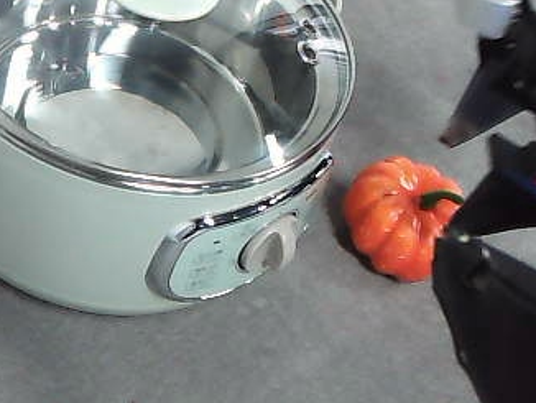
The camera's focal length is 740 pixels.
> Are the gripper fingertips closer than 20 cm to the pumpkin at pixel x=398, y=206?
no
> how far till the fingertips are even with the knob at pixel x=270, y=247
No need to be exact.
9 in
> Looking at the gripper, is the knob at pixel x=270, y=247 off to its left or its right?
right
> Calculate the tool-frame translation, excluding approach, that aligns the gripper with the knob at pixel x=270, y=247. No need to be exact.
right by 2 in, then down by 5 in
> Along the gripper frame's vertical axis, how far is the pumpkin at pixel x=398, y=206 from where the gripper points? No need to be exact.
down by 6 in
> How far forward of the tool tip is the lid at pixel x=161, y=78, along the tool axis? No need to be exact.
16 in
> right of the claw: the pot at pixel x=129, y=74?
no
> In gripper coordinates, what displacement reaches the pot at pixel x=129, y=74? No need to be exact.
left by 2 in, then down by 4 in, then forward by 16 in
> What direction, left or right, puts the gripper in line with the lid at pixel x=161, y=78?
left
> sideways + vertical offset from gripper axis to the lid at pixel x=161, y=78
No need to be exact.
left by 1 in, then down by 4 in
